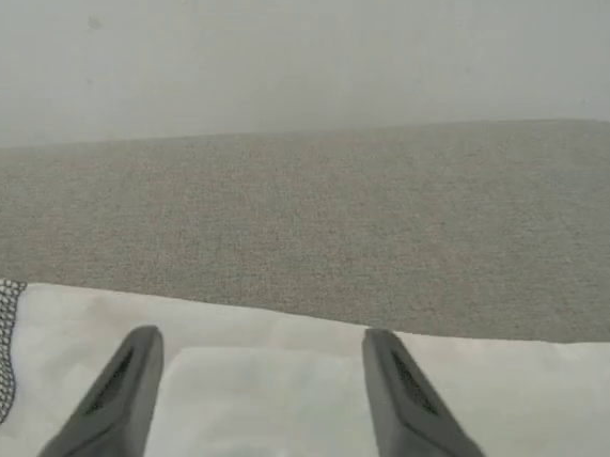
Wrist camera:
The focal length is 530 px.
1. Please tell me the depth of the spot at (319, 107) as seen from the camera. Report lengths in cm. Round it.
From the lens, the spot at (319, 107) is about 48 cm away.
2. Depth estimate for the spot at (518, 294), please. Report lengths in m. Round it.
The depth of the spot at (518, 294) is 0.24 m.
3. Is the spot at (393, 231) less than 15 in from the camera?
yes
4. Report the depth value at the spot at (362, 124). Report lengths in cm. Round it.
The spot at (362, 124) appears at a camera distance of 49 cm.
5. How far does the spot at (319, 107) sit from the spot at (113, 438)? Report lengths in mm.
Measured point to point, the spot at (113, 438) and the spot at (319, 107) are 425 mm apart.
